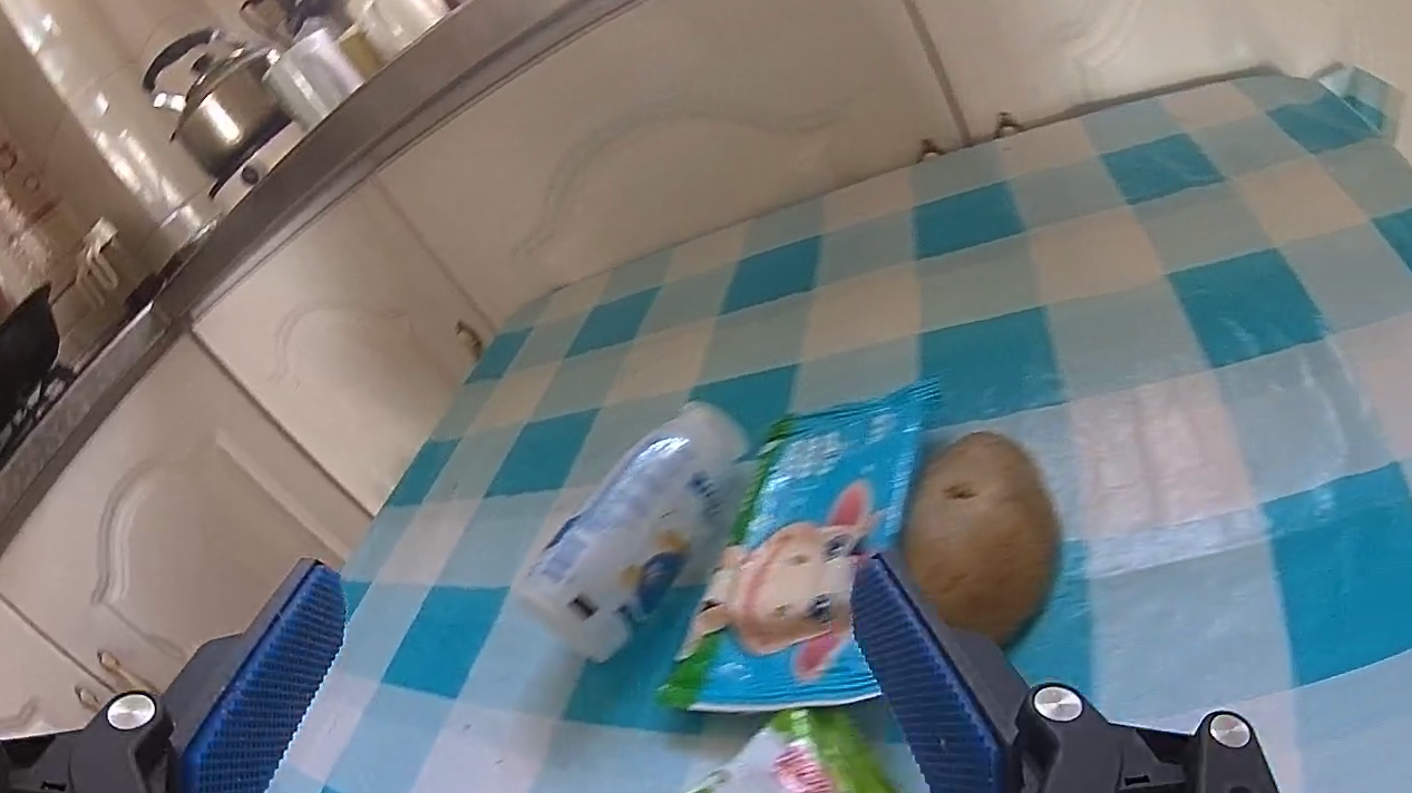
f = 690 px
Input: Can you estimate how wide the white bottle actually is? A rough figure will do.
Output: About 4 cm.
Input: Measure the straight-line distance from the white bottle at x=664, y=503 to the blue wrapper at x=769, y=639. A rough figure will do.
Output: About 6 cm.
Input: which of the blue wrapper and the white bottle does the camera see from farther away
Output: The white bottle.
